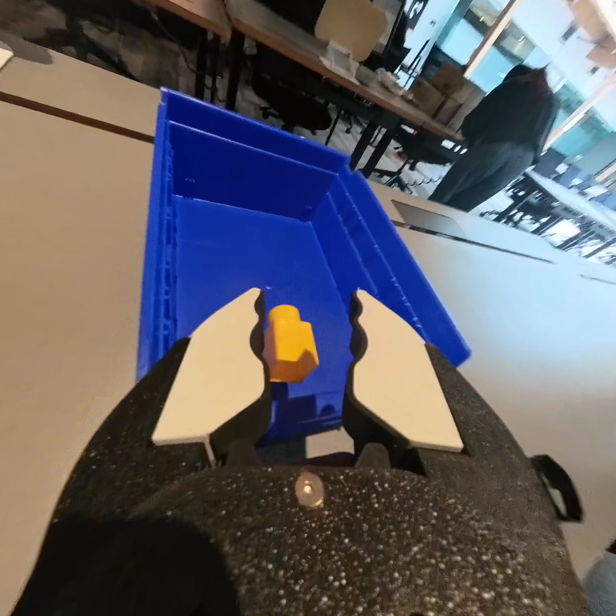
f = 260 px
The spot at pixel 270,340 vs the spot at pixel 300,167, which is nearer the lens? Format: JSON
Answer: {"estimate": "spot at pixel 270,340"}
For this image, determine the depth of the spot at pixel 85,420. (in centimeters) Roughly is fine. Format: JSON
Answer: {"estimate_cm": 16}
Is the spot at pixel 80,312 at a shallower depth than the spot at pixel 454,377? Format: JSON
Answer: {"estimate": false}
What's the z-distance of the spot at pixel 518,126 from the camera (centimeters)? Roughly is fine. Format: JSON
Answer: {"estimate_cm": 153}
Please report the distance between the lens and the spot at pixel 587,95. (in centimeters) Roughly is fine. Format: JSON
Answer: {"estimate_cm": 451}
How much is the distance from the spot at pixel 454,377 to the spot at pixel 80,312 (centimeters)? Roughly is fine. Format: JSON
Answer: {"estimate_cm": 25}
